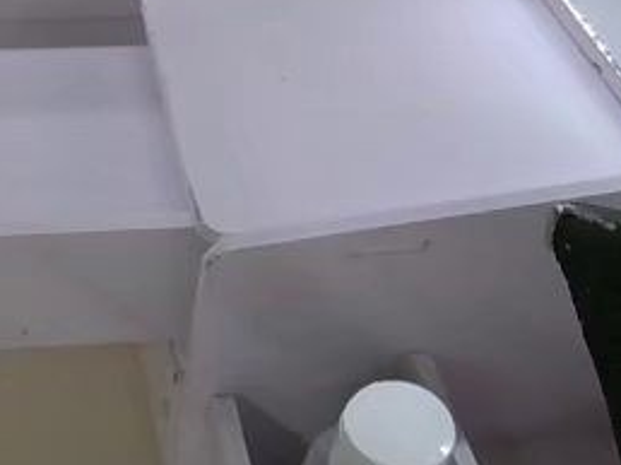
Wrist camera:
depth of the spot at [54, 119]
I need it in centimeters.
30.0 cm
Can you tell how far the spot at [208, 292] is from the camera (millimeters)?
229 mm
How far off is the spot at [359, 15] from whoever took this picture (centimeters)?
28.9 cm
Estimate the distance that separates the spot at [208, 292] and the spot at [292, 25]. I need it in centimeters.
9.4 cm
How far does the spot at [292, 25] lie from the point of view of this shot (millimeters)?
282 mm
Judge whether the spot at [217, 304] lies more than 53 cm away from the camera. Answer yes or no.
no
